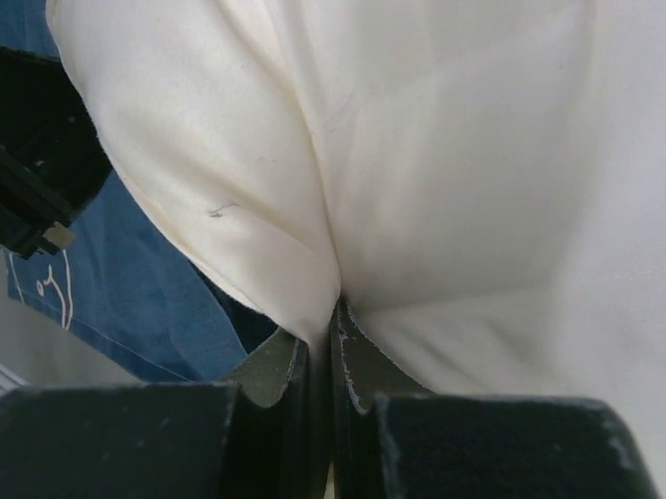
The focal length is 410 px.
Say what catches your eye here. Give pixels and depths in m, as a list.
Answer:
- pillow [416, 157]: 0.148 m

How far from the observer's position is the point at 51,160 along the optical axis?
16.1 centimetres

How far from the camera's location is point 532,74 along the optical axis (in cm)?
12.8

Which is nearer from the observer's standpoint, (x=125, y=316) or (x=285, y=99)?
(x=285, y=99)

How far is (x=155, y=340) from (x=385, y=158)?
27.3 centimetres

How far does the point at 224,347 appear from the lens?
0.288 m

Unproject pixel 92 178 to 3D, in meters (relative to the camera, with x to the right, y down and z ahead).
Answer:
(-0.103, -0.032, 0.173)

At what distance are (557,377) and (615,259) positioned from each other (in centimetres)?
4.7

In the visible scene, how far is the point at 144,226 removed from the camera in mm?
315

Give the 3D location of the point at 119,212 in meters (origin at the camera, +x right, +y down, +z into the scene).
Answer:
(-0.175, -0.033, 0.331)

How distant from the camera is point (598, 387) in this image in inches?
5.48

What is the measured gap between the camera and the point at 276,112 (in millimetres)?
141

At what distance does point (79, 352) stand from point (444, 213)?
45.0 centimetres

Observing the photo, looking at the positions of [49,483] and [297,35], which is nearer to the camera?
[49,483]

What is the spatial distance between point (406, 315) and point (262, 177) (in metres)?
0.079

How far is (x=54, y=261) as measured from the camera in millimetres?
424

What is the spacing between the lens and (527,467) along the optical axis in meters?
0.030

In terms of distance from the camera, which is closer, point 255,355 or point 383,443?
point 383,443
